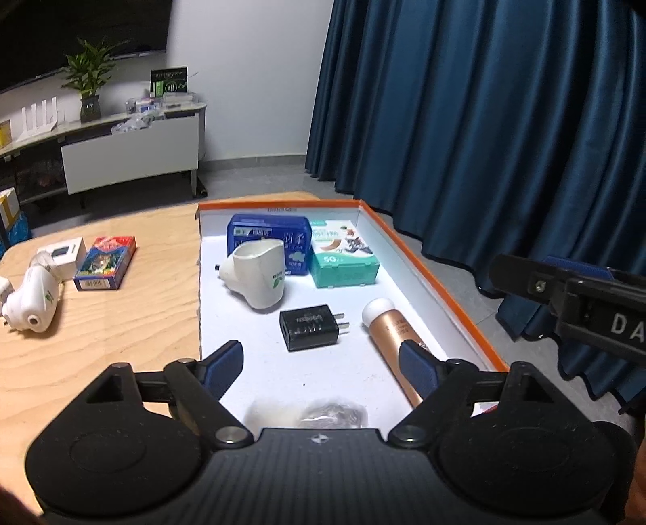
**Question:** distance from camera to the small white box near (65,253)?
**Answer:** approx. 0.256 m

**Question:** Looking at the picture, what's the actual width of the black charger?
**Answer:** approx. 0.035 m

**Question:** Depth comparison between the orange-rimmed white box near (424,279) and the black charger: which is farther?
**Answer:** the orange-rimmed white box

**Question:** Of the blue tissue pack and the copper bottle, which lies nearer to the camera?
**Answer:** the copper bottle

**Question:** The teal plaster box near (343,255) is how far from the camera?
**Answer:** approx. 0.309 m

